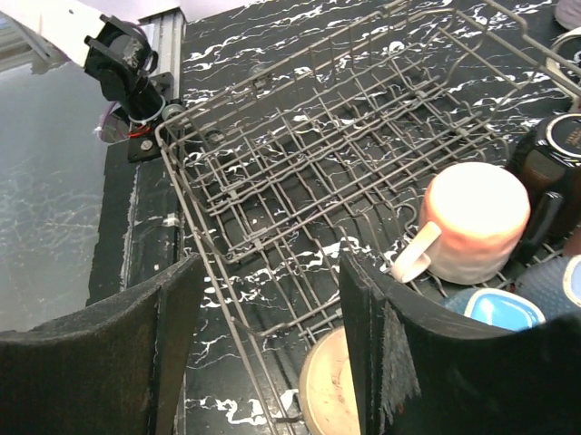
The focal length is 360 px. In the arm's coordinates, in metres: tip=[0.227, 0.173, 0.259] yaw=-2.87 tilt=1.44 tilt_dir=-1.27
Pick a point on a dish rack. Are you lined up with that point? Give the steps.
Dish rack: pixel (310, 162)
Where the gripper would land if it went straight down: (319, 343)
Error right in the picture ≈ -0.007 m
Error up in the picture ≈ 0.243 m
Picture right, in the arm's axes = (cos(yaw), sin(yaw)) = (cos(-2.87), sin(-2.87)) = (-0.963, -0.268)
Picture up, in the arm's axes = (-sin(yaw), cos(yaw)) = (0.268, -0.963)
Move = error right · picture right + error up · picture up = -0.007 · (-0.963, -0.268) + 0.243 · (0.268, -0.963) = (0.072, -0.232) m
New position = tip + move = (0.227, 0.173) + (0.072, -0.232) = (0.299, -0.059) m
Length of the move = √(0.072² + (-0.232)²) = 0.243 m
Lined up (within 0.02 m)? 0.243 ≥ 0.02, so no
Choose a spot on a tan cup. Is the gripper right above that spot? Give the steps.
Tan cup: pixel (475, 212)
Where the gripper would land if it went straight down: (319, 343)
Error right in the picture ≈ 0.135 m
Error up in the picture ≈ 0.091 m
Picture right, in the arm's axes = (cos(yaw), sin(yaw)) = (cos(-2.87), sin(-2.87)) = (-0.963, -0.268)
Picture up, in the arm's axes = (-sin(yaw), cos(yaw)) = (0.268, -0.963)
Move = error right · picture right + error up · picture up = 0.135 · (-0.963, -0.268) + 0.091 · (0.268, -0.963) = (-0.106, -0.124) m
New position = tip + move = (0.227, 0.173) + (-0.106, -0.124) = (0.121, 0.049) m
Length of the move = √((-0.106)² + (-0.124)²) = 0.163 m
Lined up (within 0.02 m)? 0.163 ≥ 0.02, so no
